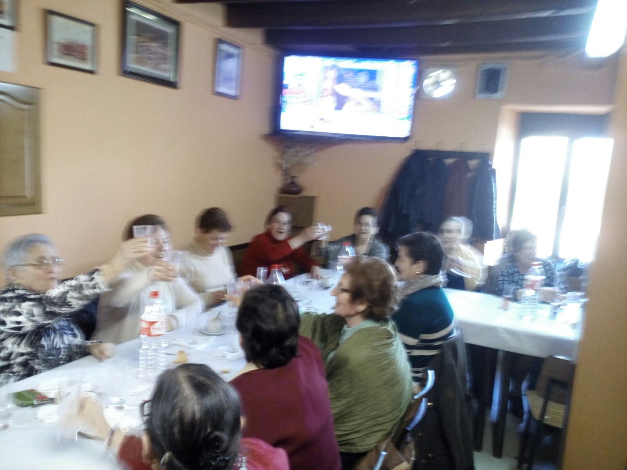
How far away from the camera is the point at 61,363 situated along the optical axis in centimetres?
180

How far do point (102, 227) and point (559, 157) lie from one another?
435cm

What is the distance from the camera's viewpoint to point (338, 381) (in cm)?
164

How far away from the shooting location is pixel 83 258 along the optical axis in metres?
2.94

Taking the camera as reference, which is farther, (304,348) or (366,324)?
(366,324)

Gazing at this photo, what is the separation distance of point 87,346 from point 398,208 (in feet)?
11.1

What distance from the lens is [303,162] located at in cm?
516

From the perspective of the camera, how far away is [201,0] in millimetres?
3211

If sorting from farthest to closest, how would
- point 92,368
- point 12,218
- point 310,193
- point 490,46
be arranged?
point 310,193 > point 490,46 > point 12,218 > point 92,368

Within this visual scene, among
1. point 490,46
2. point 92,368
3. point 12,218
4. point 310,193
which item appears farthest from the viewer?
point 310,193

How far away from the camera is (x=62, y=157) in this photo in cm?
274

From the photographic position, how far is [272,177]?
199 inches

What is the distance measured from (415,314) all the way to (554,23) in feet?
9.01

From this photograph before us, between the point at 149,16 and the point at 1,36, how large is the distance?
106cm

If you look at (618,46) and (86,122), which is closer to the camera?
(618,46)

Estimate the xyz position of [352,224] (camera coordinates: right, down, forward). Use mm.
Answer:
(414, -116, 5105)

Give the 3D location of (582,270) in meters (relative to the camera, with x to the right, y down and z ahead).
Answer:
(2.44, 0.32, 4.31)

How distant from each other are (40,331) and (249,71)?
3.30 m

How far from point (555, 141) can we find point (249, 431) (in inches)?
186

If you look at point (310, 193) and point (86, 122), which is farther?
point (310, 193)

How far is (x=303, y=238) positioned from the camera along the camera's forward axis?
11.3 feet

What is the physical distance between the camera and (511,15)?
3.14 m

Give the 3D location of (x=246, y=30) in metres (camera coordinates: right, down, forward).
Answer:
(-0.60, -1.83, 4.26)
